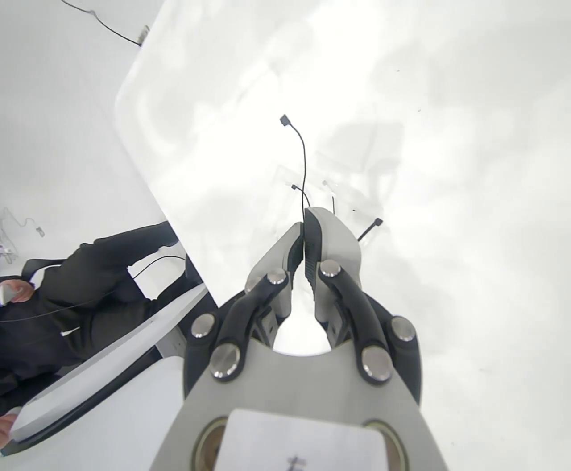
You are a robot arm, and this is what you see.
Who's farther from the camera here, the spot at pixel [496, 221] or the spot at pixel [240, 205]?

spot at pixel [240, 205]

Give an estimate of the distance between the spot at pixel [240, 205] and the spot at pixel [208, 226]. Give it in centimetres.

6.7

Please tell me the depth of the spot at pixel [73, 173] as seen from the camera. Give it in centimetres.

169.3

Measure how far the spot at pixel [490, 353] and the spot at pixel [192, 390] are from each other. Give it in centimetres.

23.6

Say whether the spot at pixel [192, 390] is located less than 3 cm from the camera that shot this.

No.

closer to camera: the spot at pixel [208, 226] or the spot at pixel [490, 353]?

spot at pixel [490, 353]

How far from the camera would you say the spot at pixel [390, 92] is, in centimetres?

15.5

